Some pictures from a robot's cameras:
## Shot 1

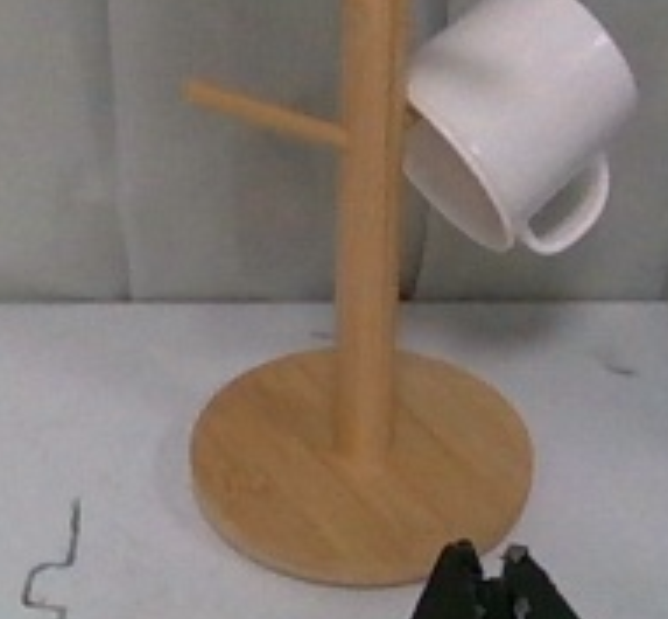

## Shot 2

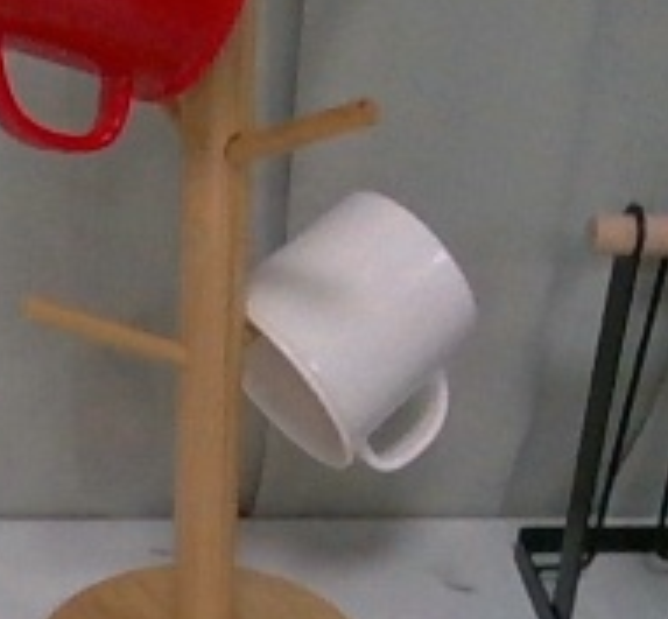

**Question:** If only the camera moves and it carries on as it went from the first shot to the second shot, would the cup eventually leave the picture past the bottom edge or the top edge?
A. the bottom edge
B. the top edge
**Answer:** A.

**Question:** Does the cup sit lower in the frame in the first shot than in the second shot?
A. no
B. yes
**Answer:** A.

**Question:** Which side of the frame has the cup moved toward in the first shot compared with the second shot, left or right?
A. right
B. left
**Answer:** A.

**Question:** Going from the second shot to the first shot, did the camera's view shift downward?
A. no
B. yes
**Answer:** B.

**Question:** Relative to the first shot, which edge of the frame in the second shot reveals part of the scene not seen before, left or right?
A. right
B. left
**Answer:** A.

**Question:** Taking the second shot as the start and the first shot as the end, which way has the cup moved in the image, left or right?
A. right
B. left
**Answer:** A.

